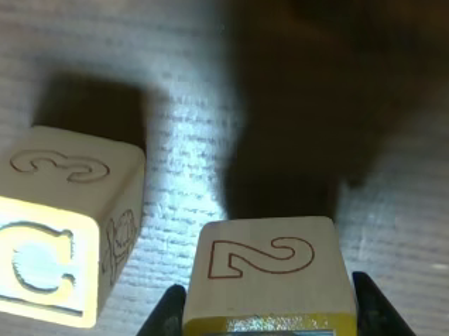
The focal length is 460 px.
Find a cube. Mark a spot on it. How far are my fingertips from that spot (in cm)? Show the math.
Where the fingertips would meet: at (254, 321), depth ≈ 9.5 cm
Cube: at (44, 211), depth ≈ 8.5 cm
Ahead = object depth - fingertip depth = 8.5 - 9.5 = -1.0 cm
Right of the fingertips ≈ -3.9 cm
Down from the fingertips ≈ -2.4 cm
Distance = √(ahead² + right² + down²) = √((-1.0)² + (-3.9)² + (-2.4)²) = 4.7 cm
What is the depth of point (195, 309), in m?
0.080
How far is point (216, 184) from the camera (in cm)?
11.4
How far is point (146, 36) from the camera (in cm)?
9.9
